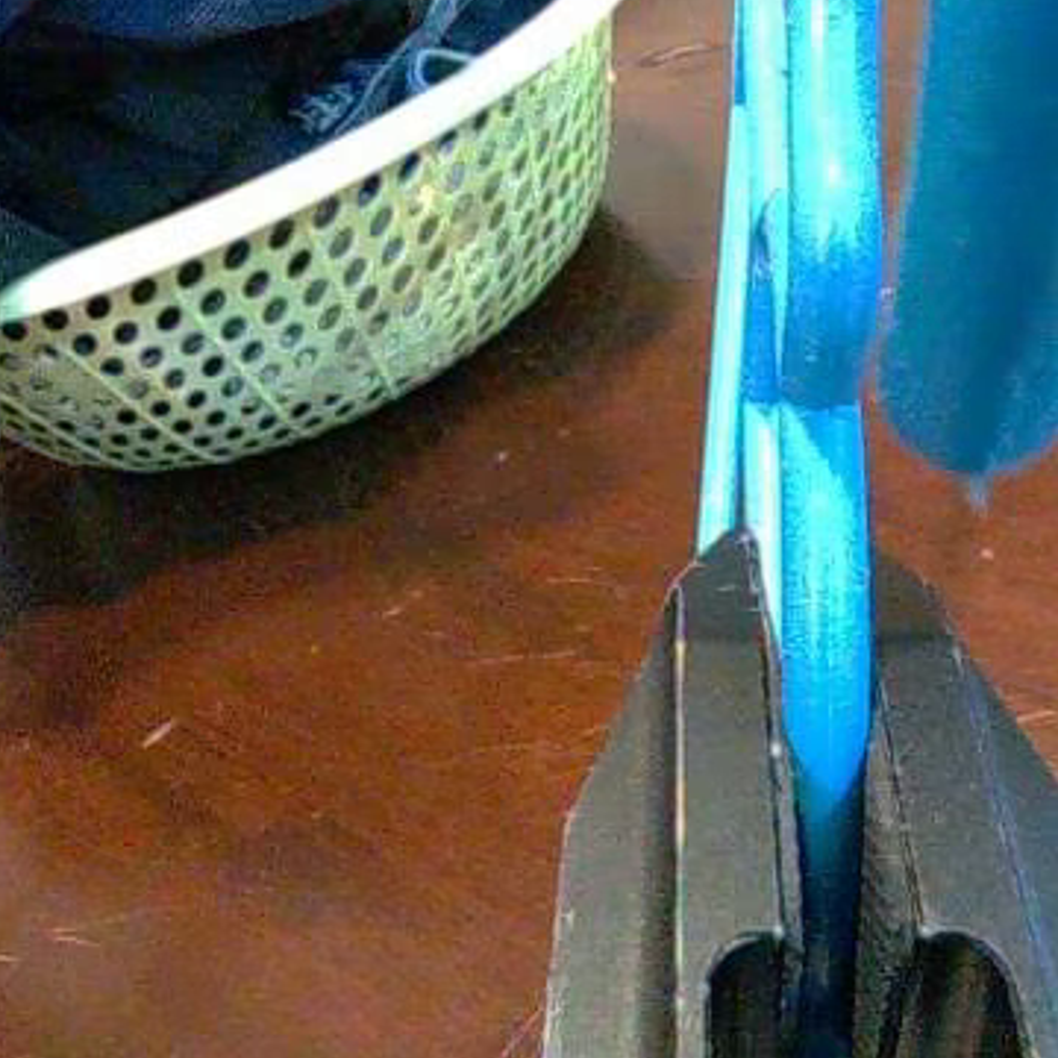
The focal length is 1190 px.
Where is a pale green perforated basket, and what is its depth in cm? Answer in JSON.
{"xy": [260, 318], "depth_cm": 24.8}
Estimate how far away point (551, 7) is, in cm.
27.1
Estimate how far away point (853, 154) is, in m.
0.081
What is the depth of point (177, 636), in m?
0.281
